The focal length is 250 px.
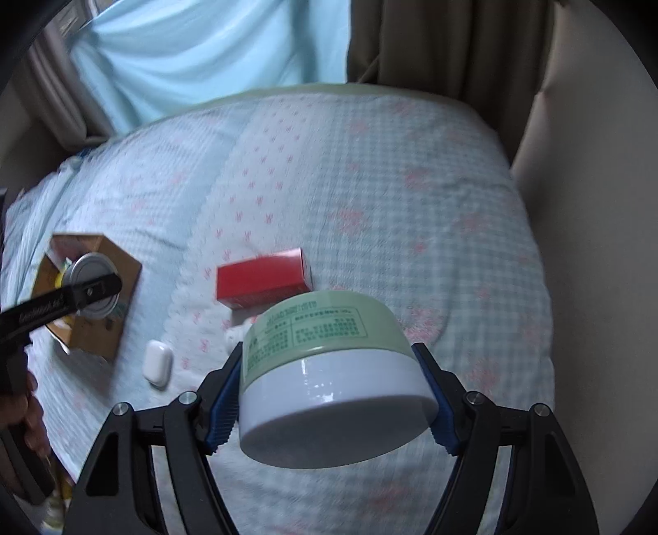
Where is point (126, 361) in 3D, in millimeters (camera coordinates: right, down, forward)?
(-299, 117, 269)

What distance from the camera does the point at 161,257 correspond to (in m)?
0.325

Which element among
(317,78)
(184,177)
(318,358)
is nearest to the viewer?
(318,358)

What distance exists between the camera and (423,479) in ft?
0.592

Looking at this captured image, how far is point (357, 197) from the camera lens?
12.55 inches

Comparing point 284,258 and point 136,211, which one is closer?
point 284,258

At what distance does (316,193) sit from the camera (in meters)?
0.329

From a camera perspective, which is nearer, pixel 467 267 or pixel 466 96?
pixel 467 267

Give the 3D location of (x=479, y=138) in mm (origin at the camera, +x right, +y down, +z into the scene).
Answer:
(285, -272, 358)

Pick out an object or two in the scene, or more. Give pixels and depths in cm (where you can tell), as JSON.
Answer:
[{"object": "cardboard box", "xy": [107, 325]}, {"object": "red carton", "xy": [263, 278], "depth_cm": 25.0}, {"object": "small white case", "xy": [157, 363], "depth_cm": 25.3}]

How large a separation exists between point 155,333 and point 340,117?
470 millimetres

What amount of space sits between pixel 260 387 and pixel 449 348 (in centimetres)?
22.4

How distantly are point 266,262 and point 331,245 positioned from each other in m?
0.082

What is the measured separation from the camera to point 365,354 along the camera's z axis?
64 millimetres

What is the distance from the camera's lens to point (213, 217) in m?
0.337

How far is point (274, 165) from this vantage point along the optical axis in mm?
363

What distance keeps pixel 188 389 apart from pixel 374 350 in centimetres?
27.9

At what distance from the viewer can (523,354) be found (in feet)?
0.706
